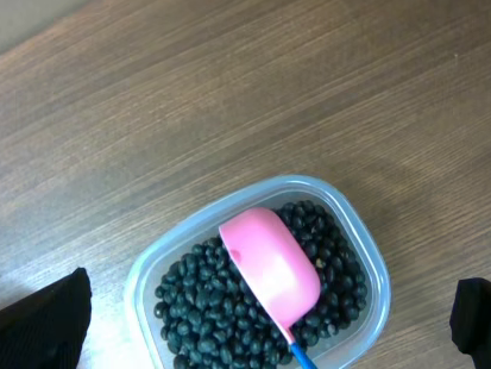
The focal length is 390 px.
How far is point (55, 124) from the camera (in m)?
0.379
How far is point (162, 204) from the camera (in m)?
0.336
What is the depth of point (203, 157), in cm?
34.0
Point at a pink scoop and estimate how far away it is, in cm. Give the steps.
Location: (277, 271)
Opposite edges: (240, 214), (305, 312)
Apparent size = sqrt((305 - 240)**2 + (312 - 214)**2) = 118 px
Physical size ~ 7.0 cm
Depth = focal length * physical size / apparent size = 390 * 7.0 / 118 = 23.1 cm
